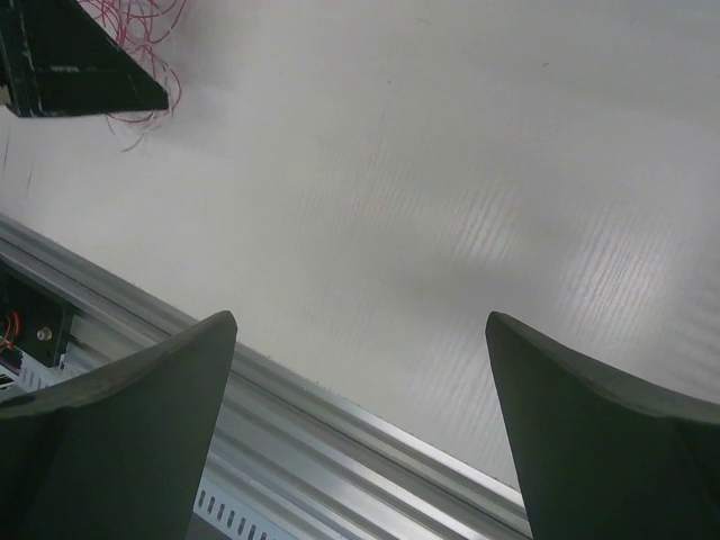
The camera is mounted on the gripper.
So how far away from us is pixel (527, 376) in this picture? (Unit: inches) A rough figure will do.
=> Roughly 4 inches from the viewpoint.
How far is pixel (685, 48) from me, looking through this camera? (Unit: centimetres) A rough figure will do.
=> About 24 centimetres from the camera.
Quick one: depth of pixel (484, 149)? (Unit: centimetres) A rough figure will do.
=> Somewhere near 28 centimetres.
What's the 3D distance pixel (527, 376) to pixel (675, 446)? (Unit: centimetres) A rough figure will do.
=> Best guess: 5 centimetres.
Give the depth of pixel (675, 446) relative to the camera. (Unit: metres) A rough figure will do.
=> It's 0.06 metres away.
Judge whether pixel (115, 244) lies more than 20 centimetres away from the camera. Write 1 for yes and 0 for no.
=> 1
